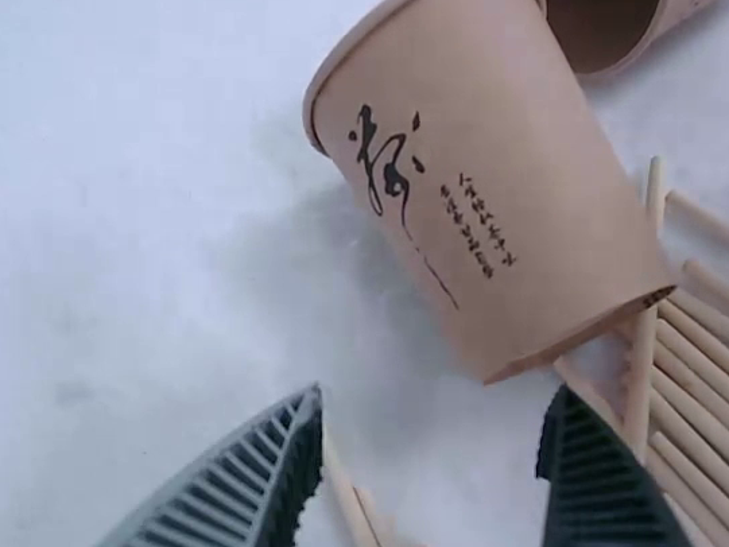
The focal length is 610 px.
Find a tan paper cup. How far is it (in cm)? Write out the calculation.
Pixel: (449, 111)
Opposite edges: (383, 229), (588, 111)
Apparent span = sqrt((588 - 383)**2 + (229 - 111)**2) = 237 px
Real span ~ 5.2 cm
Depth = focal length * real span / apparent span = 610 * 5.2 / 237 = 13.4 cm
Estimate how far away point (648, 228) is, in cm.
13.1
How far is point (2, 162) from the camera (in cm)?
20.6
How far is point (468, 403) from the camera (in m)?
0.159
